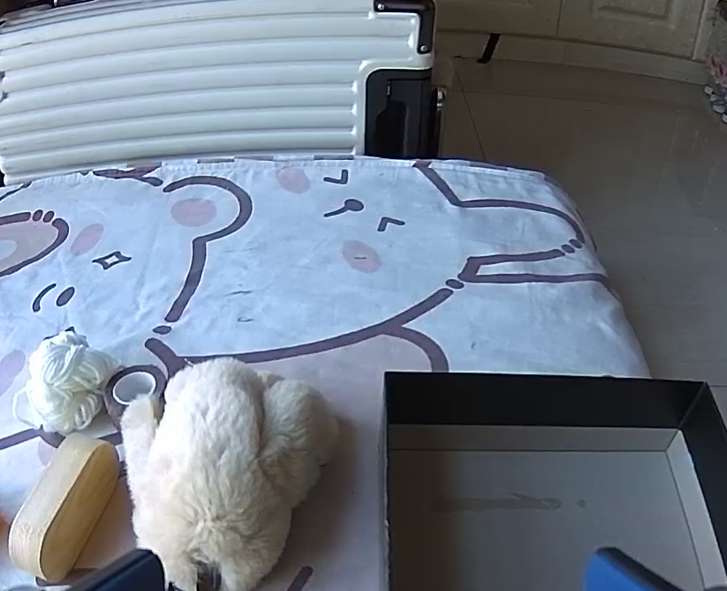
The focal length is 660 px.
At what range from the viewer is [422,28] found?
551 mm

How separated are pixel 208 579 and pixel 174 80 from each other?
0.44 m

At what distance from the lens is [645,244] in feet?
3.02

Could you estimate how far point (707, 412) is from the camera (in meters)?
0.36

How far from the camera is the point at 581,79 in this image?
135.7 centimetres

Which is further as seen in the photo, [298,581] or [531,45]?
[531,45]

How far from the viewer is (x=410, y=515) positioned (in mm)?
363

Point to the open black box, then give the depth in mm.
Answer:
(553, 540), 348 mm

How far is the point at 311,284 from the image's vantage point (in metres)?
0.54

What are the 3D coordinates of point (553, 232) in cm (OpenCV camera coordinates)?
(17.6, -6.1, 59.5)

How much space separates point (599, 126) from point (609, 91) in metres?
0.19

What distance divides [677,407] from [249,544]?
0.27m

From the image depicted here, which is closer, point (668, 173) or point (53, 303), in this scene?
point (53, 303)

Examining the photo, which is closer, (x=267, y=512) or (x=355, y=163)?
(x=267, y=512)

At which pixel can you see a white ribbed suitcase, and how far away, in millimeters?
(208, 67), 564 millimeters

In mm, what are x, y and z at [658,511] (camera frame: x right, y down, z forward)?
(180, 127, 355)

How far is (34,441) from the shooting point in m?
0.42

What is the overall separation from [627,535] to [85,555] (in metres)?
0.32

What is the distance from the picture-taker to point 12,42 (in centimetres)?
52.9
